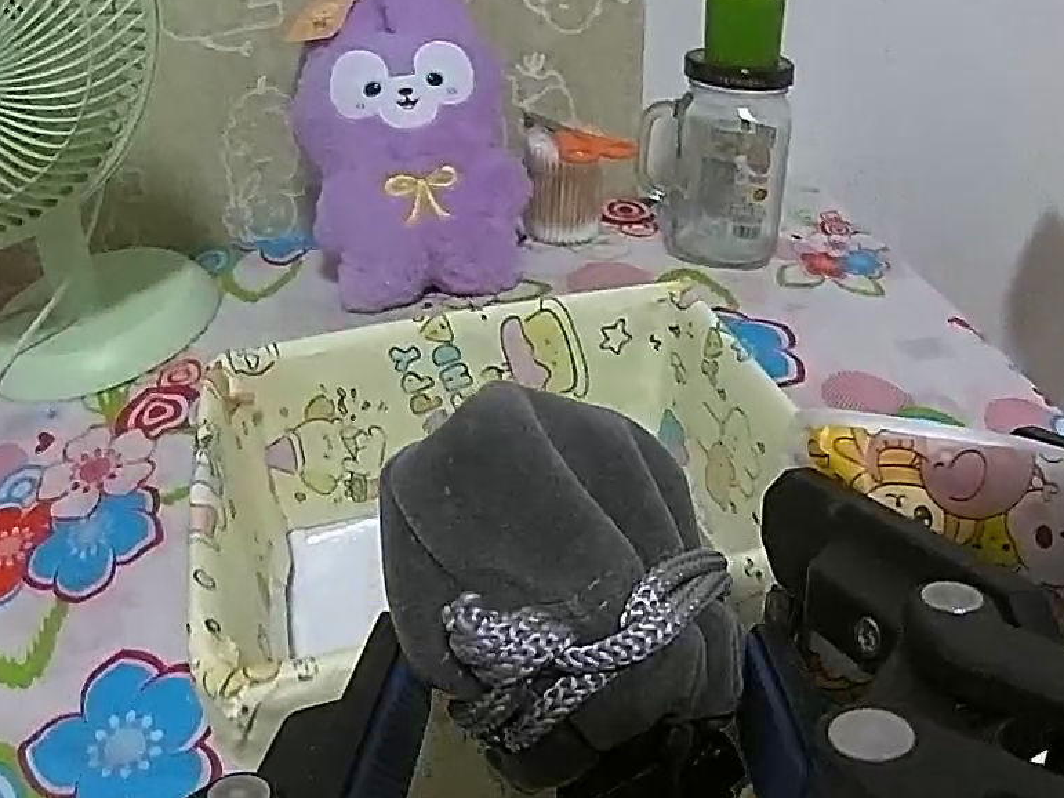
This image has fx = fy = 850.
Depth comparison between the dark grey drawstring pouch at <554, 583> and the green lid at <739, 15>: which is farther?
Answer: the green lid
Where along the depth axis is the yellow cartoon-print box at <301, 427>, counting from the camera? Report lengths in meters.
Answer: 0.317 m
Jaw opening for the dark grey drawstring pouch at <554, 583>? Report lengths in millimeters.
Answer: 41 mm
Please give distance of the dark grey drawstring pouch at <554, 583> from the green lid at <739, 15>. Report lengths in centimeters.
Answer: 47.4 cm
